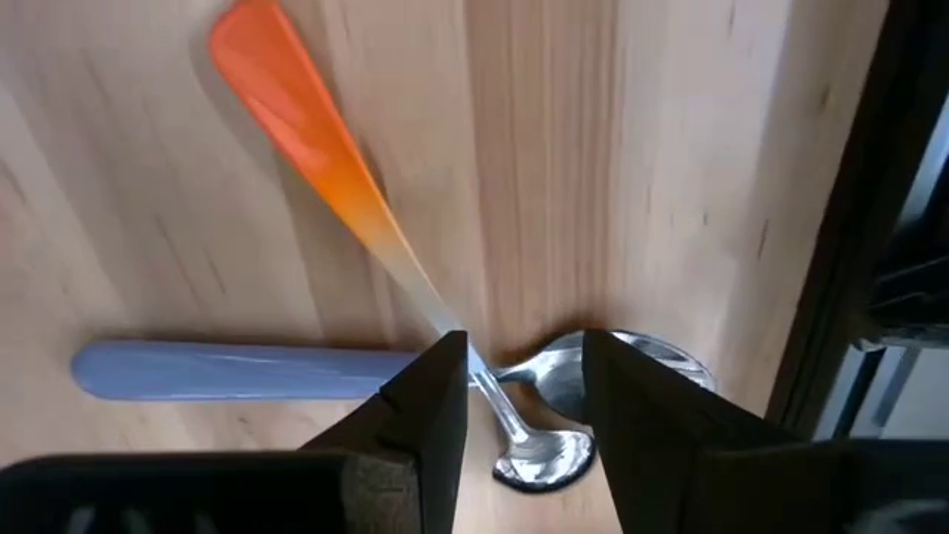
If the gripper ignored the item closer to the image's bottom edge, which of the orange-handled spoon located at 319,149 or the purple-handled spoon located at 224,368 would it pick?
Options: the orange-handled spoon | the purple-handled spoon
the orange-handled spoon

From the camera's view, which way, right or left, would the orange-handled spoon located at 319,149 need to slide to meet the gripper?
Options: left | right
right

